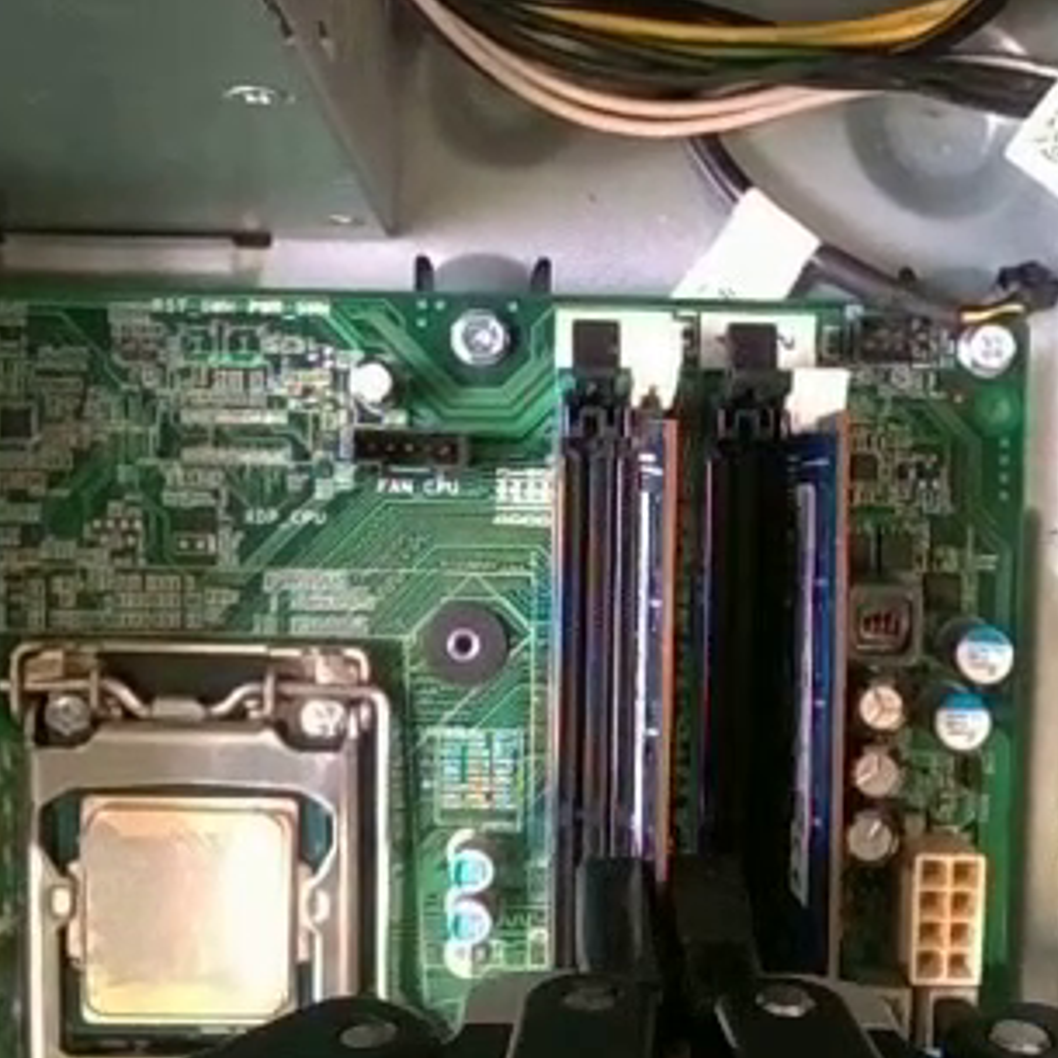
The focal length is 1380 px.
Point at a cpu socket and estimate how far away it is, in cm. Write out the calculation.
Position in the image: (209, 816)
Endpoints: (27, 874), (387, 858)
Apparent span = √((387 - 27)² + (874 - 858)²) = 360 px
Physical span ≈ 5.1 cm
Distance = focal length × physical span / apparent span = 1380 × 5.1 / 360 = 19.5 cm
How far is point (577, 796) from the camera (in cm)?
18.3
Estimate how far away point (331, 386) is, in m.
0.20
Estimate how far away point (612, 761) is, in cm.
18.2
